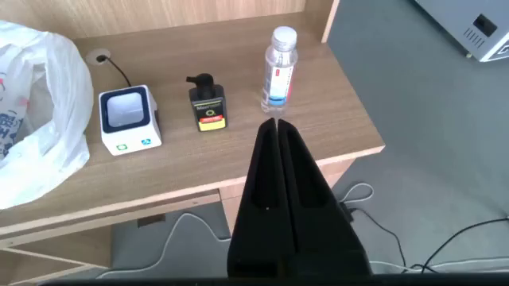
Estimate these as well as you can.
- Estimate the camera's range to the black bottle at (207, 98). Report lengths in millimeters. Tell me briefly.
- Depth: 469mm.
- Does the black bottle at (207, 98) measure less than 80mm from side to side?
- Yes
